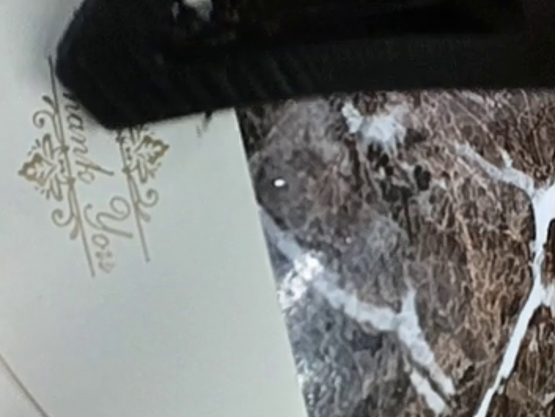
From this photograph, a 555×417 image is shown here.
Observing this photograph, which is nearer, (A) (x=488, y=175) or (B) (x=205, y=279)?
(B) (x=205, y=279)

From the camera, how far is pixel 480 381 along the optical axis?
126mm

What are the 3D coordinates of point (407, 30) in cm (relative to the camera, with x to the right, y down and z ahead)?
(1.7, -2.4, 6.9)

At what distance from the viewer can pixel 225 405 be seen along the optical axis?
90 mm

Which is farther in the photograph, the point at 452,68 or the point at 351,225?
the point at 351,225

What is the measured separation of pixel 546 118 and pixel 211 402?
5.20 inches

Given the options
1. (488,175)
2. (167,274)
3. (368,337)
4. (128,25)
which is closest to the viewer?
(128,25)

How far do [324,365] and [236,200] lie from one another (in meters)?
0.037

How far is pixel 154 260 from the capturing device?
0.086m

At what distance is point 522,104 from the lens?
14.9 cm

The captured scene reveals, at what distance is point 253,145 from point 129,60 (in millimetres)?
36

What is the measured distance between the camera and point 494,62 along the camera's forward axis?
0.066 meters

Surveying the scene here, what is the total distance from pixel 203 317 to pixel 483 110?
0.309 feet

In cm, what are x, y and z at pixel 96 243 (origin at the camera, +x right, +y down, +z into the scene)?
(-2.8, 0.5, 8.1)

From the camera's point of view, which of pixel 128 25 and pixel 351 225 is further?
pixel 351 225

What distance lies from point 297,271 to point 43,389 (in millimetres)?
51

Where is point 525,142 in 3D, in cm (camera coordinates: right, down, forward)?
(7.3, -2.0, 14.6)

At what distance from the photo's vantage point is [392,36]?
68 millimetres

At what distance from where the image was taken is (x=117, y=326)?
0.081m

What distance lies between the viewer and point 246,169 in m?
0.097

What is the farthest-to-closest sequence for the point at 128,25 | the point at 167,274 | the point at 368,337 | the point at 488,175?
the point at 488,175 > the point at 368,337 > the point at 167,274 > the point at 128,25

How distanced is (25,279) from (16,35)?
39 millimetres

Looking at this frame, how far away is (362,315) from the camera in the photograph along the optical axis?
0.355 feet
